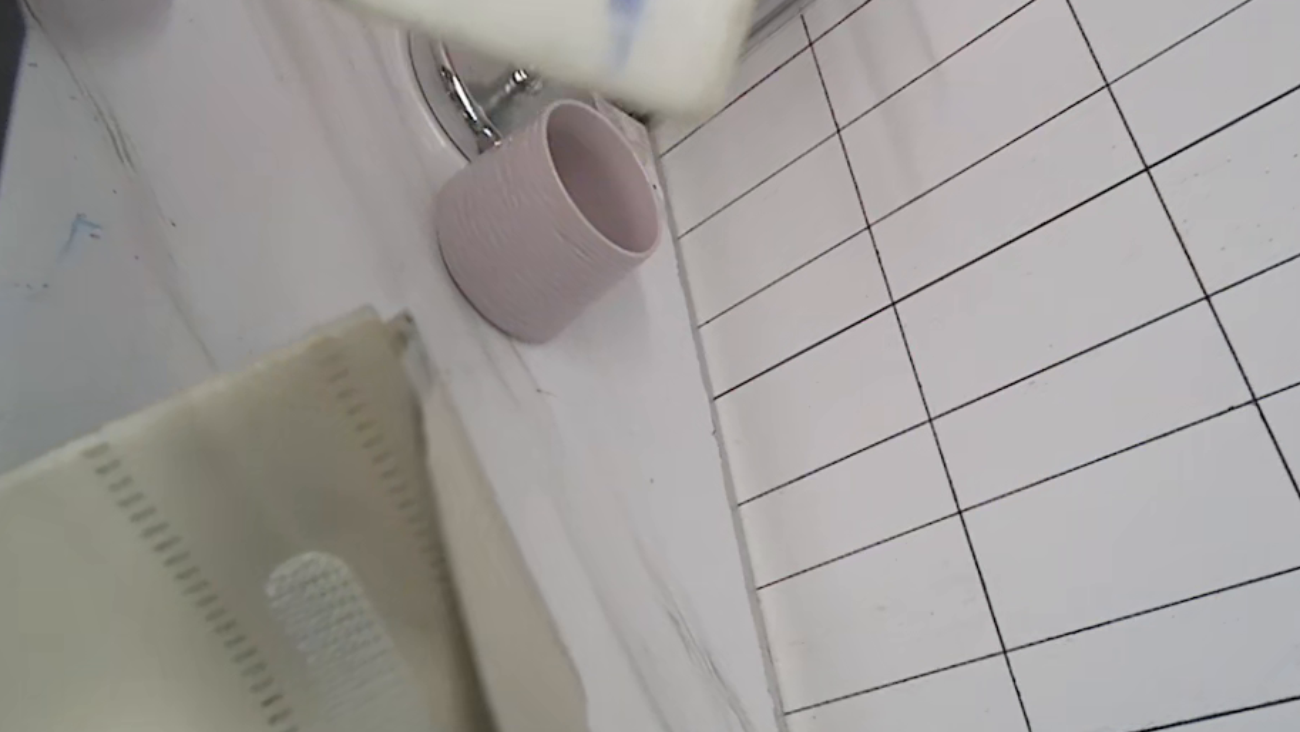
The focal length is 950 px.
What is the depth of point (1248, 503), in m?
0.477
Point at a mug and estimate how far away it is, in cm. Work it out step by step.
Pixel: (547, 212)
Opposite edges: (492, 150), (605, 291)
Size in pixels = √((605 - 492)² + (291 - 150)²) = 181 px
Physical size ≈ 9.0 cm
Depth = focal length × physical size / size in pixels = 950 × 9.0 / 181 = 47.2 cm
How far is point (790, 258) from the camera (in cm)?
68.8
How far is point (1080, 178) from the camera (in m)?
0.566
